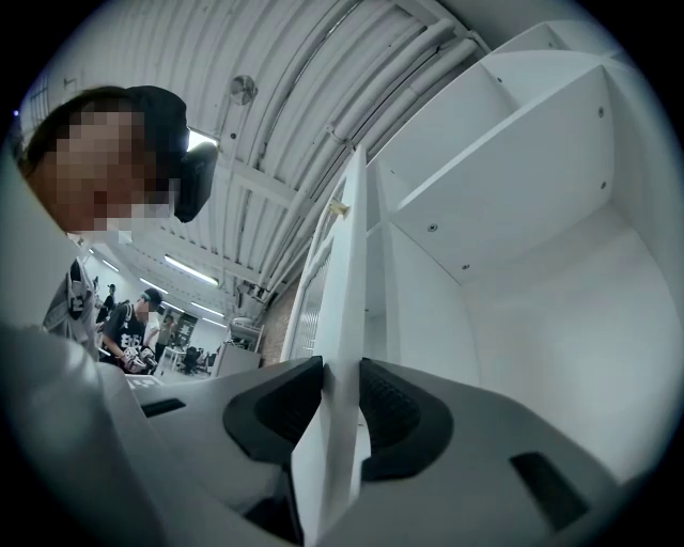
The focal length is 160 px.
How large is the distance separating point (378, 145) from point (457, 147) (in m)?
0.732

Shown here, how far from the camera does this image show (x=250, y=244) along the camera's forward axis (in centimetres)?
227.2

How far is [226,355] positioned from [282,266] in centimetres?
136.0

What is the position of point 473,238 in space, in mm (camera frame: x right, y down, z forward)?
(208, -63, 208)

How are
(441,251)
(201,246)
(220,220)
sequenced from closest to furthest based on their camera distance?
(441,251) < (220,220) < (201,246)

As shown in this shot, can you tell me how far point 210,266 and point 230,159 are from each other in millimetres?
2395

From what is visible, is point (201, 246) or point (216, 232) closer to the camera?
point (216, 232)

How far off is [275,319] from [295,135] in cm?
226.8

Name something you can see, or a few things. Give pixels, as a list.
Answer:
- white shelf (502, 140)

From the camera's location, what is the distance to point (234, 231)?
6.711ft

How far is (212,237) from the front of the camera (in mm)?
2175

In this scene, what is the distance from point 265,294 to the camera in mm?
2648

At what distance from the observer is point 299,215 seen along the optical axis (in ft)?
4.805

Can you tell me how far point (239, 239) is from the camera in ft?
7.262

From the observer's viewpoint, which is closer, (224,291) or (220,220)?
(220,220)

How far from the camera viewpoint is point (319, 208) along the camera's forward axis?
124.3 centimetres

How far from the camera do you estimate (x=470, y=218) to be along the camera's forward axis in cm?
18.3

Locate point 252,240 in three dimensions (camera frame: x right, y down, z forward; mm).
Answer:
(-1333, -565, 2208)
